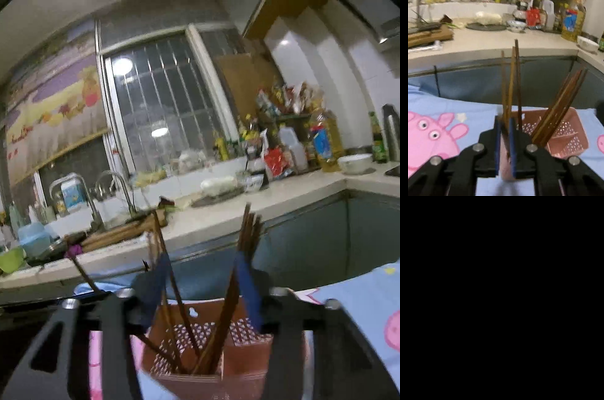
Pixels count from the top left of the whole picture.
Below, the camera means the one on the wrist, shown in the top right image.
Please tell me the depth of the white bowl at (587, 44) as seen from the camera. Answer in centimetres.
roughly 64.4 centimetres
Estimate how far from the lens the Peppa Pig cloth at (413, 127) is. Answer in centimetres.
roughly 28.7 centimetres
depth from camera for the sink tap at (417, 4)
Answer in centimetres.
roughly 51.4 centimetres
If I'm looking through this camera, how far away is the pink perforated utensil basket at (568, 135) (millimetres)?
roughly 243 millimetres
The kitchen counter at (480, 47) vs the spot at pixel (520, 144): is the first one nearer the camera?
no
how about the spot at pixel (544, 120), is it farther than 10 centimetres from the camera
yes
